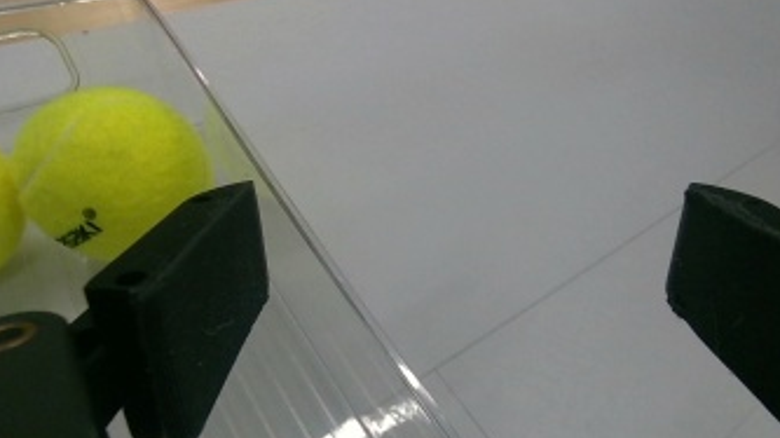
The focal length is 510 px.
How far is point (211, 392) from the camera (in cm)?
8.0
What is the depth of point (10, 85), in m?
0.275
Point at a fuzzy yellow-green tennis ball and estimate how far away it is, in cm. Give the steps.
Pixel: (108, 158)
Edge pixels: (30, 217), (175, 110)
Size in pixels = sqrt((175 - 30)**2 + (217 - 110)**2) = 180 px
Actual size ~ 6.1 cm
Distance from the camera = focal length * actual size / size in pixels = 510 * 6.1 / 180 = 17.3 cm
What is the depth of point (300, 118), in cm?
28.7
